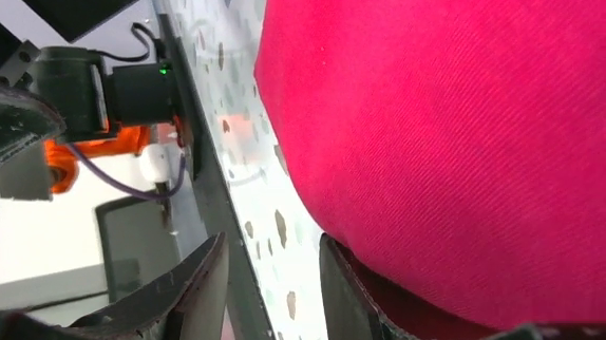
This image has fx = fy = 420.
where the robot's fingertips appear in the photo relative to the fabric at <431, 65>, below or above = below
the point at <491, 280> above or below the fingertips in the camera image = below
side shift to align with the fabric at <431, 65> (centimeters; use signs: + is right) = +3
